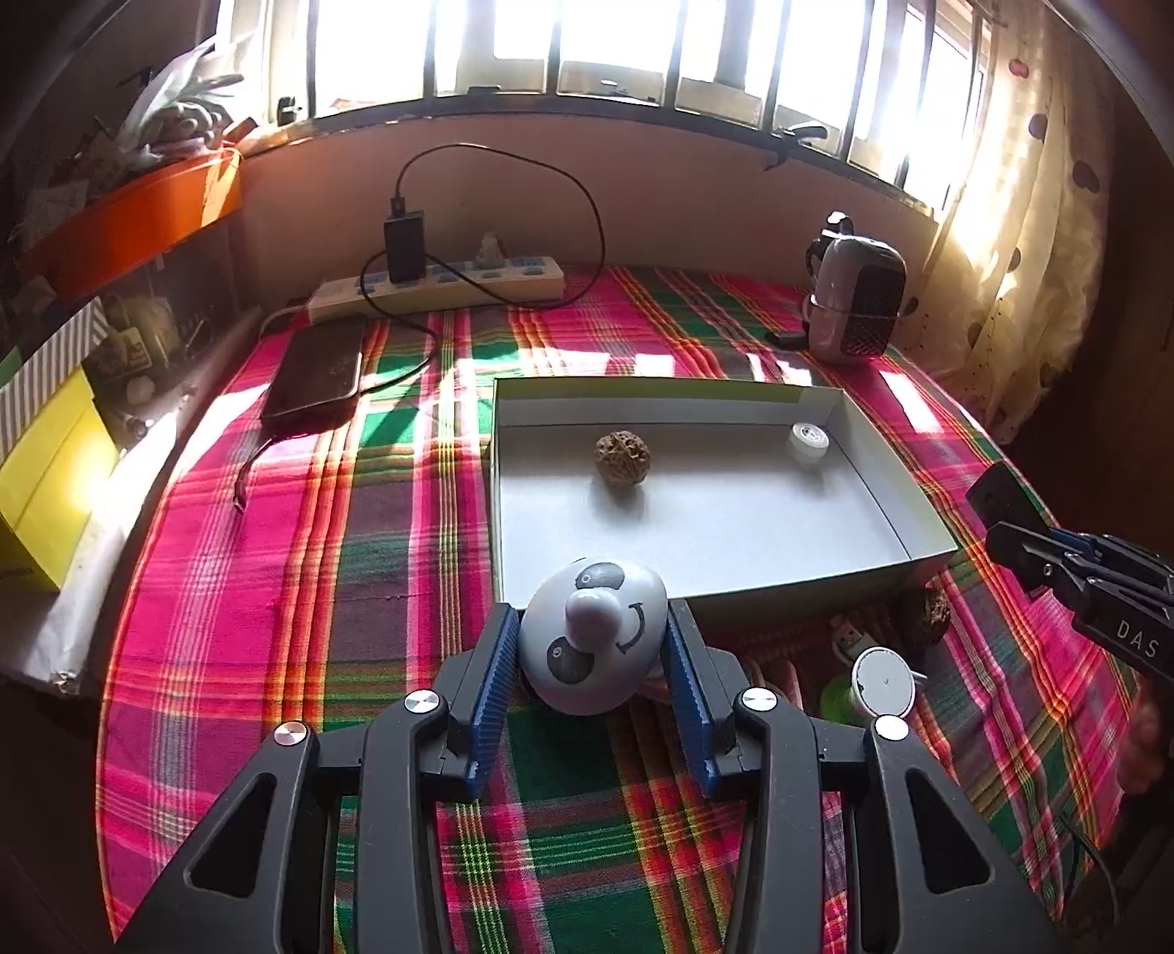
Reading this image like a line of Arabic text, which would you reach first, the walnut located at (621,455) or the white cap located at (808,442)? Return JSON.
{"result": "the white cap"}
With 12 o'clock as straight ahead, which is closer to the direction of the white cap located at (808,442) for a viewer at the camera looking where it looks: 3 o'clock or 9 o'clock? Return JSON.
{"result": "3 o'clock"}
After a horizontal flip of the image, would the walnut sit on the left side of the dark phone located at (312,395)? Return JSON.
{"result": "yes"}
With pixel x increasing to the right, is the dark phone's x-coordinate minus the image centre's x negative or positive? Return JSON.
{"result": "negative"}
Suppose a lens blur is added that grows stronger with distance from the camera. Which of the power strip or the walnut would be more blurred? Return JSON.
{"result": "the power strip"}
